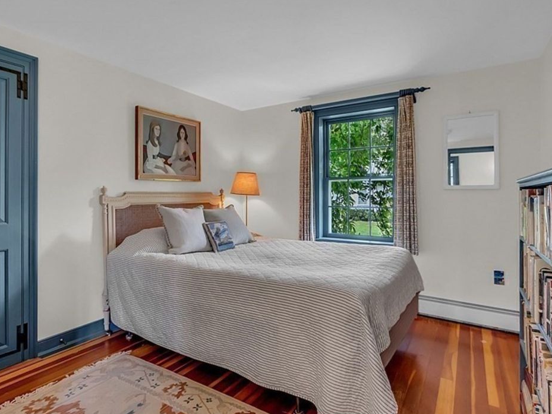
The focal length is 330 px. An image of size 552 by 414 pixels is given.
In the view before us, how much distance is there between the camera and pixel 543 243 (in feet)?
4.62

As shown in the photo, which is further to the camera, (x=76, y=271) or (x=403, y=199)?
(x=403, y=199)

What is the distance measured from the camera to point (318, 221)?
13.3ft

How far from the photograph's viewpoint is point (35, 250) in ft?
7.62

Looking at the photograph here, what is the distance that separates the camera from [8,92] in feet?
7.11

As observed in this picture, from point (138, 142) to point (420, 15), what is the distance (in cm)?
251

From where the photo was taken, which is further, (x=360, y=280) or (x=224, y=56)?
(x=224, y=56)

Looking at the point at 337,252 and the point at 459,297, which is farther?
the point at 459,297

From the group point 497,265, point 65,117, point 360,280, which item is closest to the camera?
point 360,280

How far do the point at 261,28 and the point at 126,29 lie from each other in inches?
37.8

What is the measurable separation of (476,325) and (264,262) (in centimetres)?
219

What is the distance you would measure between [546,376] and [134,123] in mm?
3259

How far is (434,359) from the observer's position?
8.29ft

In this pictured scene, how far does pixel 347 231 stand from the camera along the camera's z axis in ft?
13.2

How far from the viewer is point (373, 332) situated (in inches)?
64.7

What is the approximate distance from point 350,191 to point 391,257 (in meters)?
1.58

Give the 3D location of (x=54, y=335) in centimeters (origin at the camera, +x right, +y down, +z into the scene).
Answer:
(-172, 100, 245)

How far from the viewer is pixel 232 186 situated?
427 centimetres

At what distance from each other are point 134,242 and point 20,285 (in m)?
0.83

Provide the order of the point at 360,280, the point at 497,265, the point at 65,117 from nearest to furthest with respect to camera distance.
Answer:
the point at 360,280 → the point at 65,117 → the point at 497,265

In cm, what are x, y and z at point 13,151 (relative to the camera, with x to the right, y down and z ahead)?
(-186, -40, 219)

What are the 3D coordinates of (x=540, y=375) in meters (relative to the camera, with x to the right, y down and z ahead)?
(1.07, 0.68, 1.43)

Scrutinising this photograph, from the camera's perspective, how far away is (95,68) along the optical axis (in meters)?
2.71
